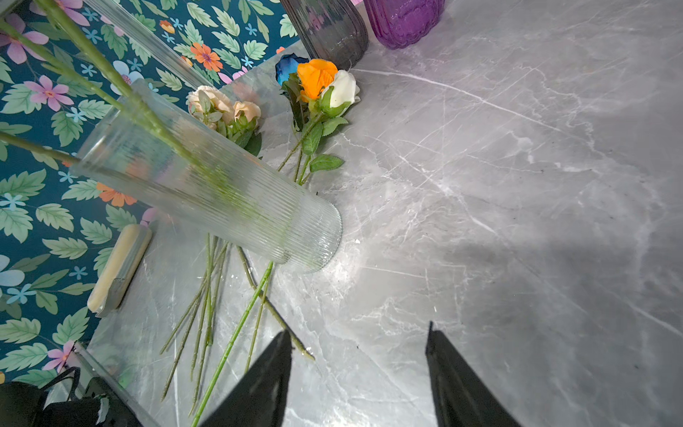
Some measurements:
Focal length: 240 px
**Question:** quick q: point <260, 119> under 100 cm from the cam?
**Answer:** yep

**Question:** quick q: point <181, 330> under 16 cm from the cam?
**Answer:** nope

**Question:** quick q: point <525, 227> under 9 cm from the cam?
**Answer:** nope

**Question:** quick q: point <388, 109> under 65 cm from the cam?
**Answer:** yep

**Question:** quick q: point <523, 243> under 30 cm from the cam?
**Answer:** yep

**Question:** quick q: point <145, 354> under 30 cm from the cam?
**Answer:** nope

